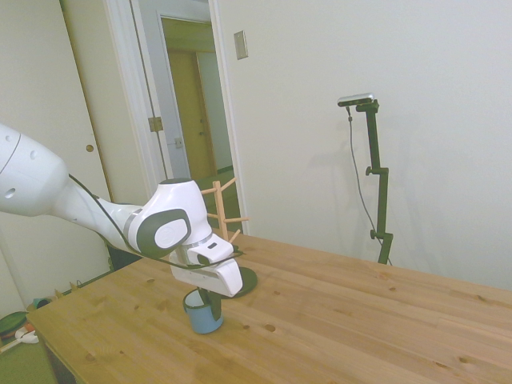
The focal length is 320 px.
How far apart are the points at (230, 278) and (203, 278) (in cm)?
8.1
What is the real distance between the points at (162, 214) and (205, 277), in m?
0.188
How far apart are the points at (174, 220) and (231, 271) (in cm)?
16.1
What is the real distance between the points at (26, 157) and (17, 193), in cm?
4.8
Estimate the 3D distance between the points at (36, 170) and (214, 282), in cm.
39.1
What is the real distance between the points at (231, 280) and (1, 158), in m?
0.426
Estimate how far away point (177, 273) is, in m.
0.752
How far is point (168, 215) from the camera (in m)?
0.582
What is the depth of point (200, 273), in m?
0.692
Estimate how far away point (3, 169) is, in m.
0.407
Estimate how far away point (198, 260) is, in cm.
64.4
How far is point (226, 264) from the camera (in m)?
0.644
